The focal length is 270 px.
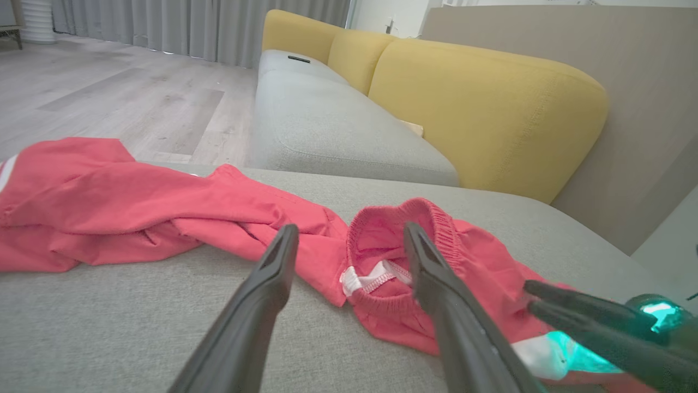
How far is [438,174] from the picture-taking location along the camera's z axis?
768 millimetres

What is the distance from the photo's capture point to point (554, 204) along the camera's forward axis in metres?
0.869

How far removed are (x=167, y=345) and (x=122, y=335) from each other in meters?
0.029

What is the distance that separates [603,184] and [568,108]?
0.280 m

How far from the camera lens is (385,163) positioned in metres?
0.686

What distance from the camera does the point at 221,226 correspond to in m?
0.228

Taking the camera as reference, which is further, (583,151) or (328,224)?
(583,151)

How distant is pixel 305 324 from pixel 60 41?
11.822 feet

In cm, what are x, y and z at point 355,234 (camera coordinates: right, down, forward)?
(0.6, 2.4, 24.4)

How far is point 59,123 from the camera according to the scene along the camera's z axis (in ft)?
3.490

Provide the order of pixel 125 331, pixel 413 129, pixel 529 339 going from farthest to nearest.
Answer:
pixel 413 129 → pixel 529 339 → pixel 125 331

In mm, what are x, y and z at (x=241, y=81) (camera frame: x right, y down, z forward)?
(-1016, -1211, 2504)

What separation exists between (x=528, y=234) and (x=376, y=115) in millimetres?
704

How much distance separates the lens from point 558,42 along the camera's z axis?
35.16 inches

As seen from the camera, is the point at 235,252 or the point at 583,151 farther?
the point at 583,151

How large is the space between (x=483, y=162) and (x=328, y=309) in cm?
72.9

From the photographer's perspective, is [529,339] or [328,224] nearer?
[529,339]

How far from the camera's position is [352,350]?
0.644 feet

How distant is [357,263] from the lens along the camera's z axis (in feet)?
0.795

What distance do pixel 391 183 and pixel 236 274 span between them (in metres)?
0.330

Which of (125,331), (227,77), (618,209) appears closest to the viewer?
(125,331)

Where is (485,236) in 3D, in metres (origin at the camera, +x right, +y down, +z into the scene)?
(0.131, 0.026, 0.256)

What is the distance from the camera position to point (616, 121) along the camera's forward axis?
727 millimetres
